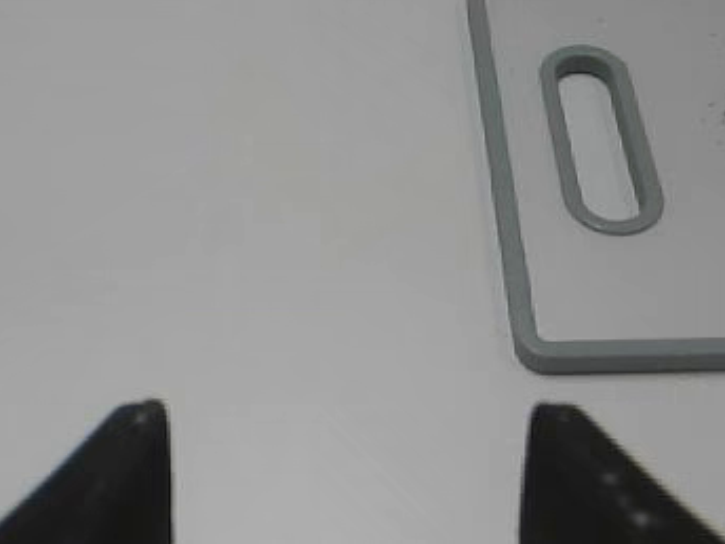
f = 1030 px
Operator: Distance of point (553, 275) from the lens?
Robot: 40.9 centimeters.
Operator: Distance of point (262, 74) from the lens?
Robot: 49.3 centimeters.
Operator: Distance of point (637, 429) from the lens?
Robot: 37.5 centimeters.
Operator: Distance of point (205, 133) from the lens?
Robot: 47.0 centimeters.
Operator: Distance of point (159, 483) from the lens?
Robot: 11.2 centimeters.
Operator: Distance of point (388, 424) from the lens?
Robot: 37.9 centimeters.
